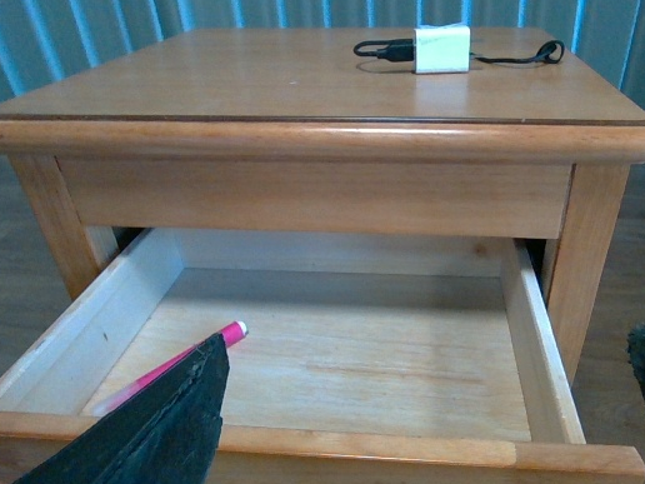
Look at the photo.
### Give the up/down error between the gripper's forward axis and the drawer at 538,348, measured in the wrist camera view. [inches]
down: 6.6 in

### How much reach is still needed along the approach axis to get level with the drawer at 538,348 (inches)?
7.1 in

### For the next grasp on the drawer at 538,348, shift left or shift right?
right

